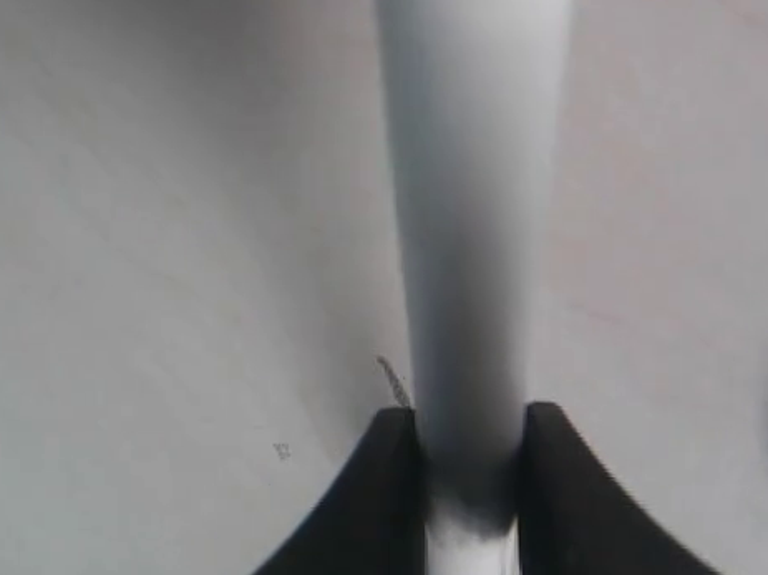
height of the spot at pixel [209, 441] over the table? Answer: 0.000 metres.
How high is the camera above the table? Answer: 0.156 metres.
